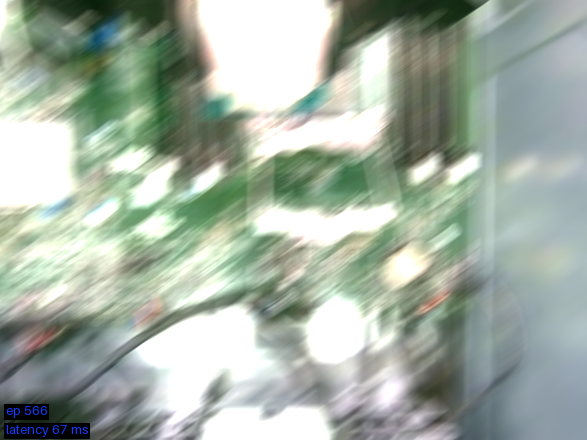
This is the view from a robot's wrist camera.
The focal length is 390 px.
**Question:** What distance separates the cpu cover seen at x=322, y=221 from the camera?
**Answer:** In this image, the depth of the cpu cover seen at x=322, y=221 is roughly 22.3 cm.

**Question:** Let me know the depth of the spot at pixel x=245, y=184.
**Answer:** The spot at pixel x=245, y=184 appears at a camera distance of 22.1 cm.

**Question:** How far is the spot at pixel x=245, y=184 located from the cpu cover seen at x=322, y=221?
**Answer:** The distance separating the spot at pixel x=245, y=184 and the cpu cover seen at x=322, y=221 is roughly 4.9 cm.

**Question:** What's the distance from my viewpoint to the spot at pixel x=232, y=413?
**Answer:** From where the picture was taken, the spot at pixel x=232, y=413 is about 15.0 cm away.

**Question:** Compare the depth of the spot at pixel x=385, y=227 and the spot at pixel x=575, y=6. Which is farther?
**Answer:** Checking the spot at pixel x=385, y=227 against the spot at pixel x=575, y=6, the farther from the camera turns out to be the spot at pixel x=385, y=227.

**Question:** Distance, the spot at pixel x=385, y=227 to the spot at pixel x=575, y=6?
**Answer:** A string stretched from the spot at pixel x=385, y=227 to the spot at pixel x=575, y=6 would measure 12.9 cm.

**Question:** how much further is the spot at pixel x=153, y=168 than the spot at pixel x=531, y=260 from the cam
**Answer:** The distance from the camera to the spot at pixel x=153, y=168 minus the distance to the spot at pixel x=531, y=260 comes out to 4.2 cm.

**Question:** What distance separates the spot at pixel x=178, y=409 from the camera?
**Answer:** From the viewpoint of this photo, the spot at pixel x=178, y=409 is 24.4 cm away.

